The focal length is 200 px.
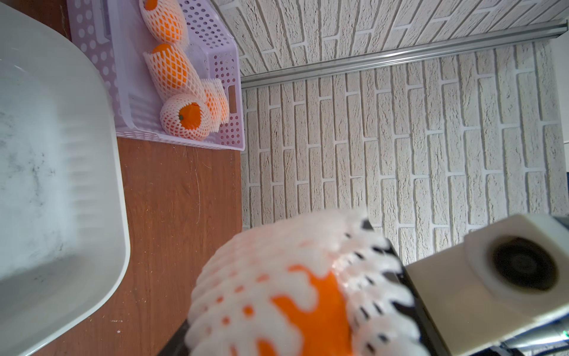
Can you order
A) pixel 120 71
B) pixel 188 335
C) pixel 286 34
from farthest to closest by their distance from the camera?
pixel 286 34 → pixel 120 71 → pixel 188 335

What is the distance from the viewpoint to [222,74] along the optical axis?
514mm

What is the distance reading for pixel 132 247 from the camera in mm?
301

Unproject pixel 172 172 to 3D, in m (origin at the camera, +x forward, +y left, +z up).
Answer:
(0.386, 0.208, 0.020)

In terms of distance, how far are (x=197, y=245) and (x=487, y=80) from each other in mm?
896

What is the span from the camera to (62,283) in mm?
210

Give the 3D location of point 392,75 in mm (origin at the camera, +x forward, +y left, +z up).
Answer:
(638, -358, 324)

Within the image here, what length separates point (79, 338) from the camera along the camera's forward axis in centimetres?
23.4

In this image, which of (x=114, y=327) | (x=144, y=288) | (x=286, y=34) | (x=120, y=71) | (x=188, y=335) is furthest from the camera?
(x=286, y=34)

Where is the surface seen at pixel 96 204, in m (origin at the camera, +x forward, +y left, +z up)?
(0.225, 0.207, -0.022)

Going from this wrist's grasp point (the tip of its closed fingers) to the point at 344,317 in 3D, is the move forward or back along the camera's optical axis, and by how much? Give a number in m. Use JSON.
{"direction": "back", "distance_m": 0.031}

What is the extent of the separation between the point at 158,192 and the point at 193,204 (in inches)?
3.86

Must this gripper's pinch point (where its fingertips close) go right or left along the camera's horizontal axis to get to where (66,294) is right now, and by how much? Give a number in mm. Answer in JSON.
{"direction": "left", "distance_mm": 215}

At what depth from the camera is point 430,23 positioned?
513 millimetres

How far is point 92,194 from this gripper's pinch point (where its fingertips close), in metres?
0.251

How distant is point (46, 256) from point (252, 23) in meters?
0.564

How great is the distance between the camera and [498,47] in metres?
0.569

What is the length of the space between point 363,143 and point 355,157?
0.049 m

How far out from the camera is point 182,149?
1.365 feet

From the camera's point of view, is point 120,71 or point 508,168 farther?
point 508,168

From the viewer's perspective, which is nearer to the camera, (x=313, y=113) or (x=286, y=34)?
(x=286, y=34)

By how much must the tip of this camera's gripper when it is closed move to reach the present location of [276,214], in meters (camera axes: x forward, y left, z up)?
(0.626, 0.013, -0.054)

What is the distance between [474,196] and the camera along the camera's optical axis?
580mm

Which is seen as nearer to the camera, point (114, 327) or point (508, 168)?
point (114, 327)

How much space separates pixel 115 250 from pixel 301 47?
0.629 meters

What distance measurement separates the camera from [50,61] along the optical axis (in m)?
0.192

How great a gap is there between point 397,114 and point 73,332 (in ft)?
2.679
